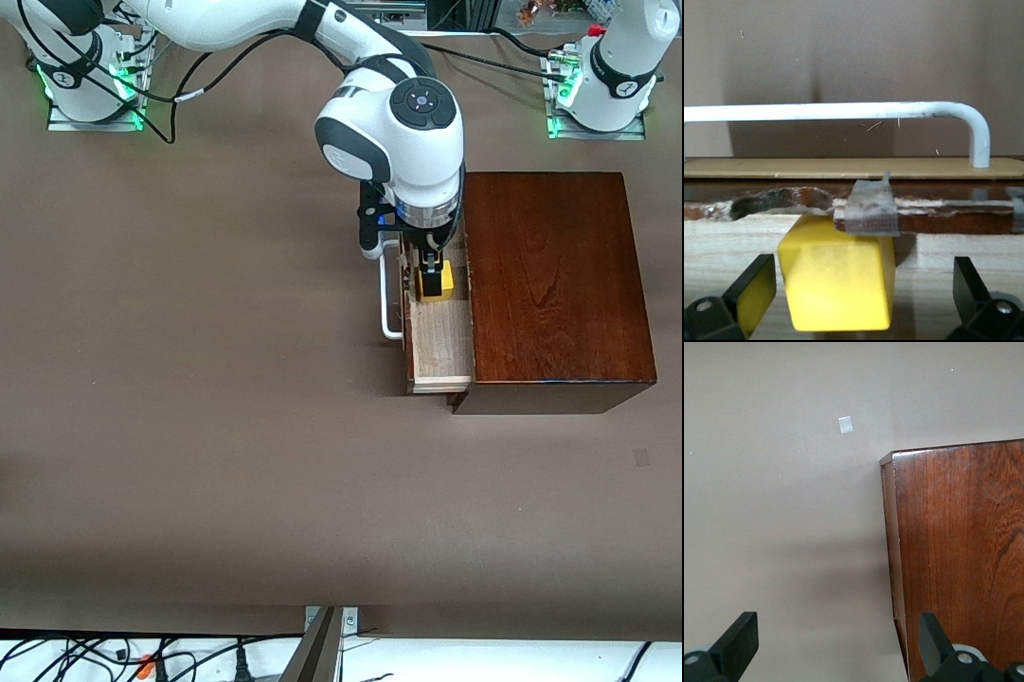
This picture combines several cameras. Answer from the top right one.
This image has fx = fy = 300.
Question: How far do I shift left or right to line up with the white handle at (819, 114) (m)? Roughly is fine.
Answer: 0.02 meters left

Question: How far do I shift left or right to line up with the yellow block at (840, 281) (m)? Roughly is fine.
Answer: 0.01 meters left

